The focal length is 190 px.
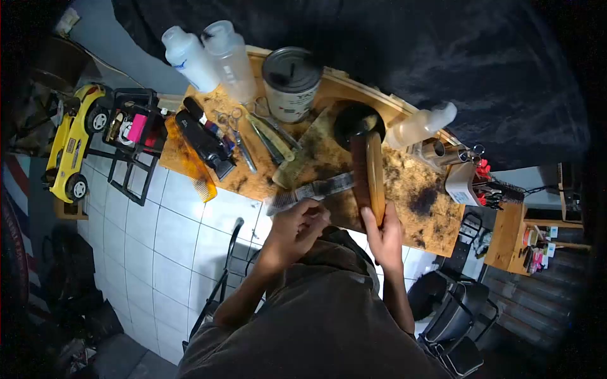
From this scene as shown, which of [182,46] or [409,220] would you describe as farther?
[409,220]

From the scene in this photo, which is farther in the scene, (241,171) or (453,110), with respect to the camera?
(241,171)

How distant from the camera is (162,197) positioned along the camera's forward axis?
1.212 m

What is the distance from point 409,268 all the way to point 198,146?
162.0cm

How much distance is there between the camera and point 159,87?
0.590 m

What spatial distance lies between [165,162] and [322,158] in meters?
0.350

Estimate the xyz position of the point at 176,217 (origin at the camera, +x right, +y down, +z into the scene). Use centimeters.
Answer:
(-92.1, 17.3, 122.7)

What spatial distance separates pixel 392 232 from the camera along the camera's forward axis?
0.290 metres

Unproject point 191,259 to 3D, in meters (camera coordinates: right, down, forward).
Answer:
(-0.812, 0.489, 1.232)

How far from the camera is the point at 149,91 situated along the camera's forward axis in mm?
569

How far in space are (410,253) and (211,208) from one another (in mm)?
1537

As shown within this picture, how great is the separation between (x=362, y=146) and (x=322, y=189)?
0.135 m

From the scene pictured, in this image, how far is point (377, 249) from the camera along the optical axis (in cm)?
29.6

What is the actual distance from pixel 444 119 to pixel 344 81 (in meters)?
0.194

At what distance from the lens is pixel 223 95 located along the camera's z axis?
0.361 m

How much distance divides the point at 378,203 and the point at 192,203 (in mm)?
1310

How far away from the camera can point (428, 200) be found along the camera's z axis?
15.41 inches

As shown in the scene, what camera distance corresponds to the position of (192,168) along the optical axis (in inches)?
13.93

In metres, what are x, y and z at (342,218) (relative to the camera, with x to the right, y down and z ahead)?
(0.085, 0.048, 0.379)

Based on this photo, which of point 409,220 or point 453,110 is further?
point 409,220

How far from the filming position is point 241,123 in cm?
36.8
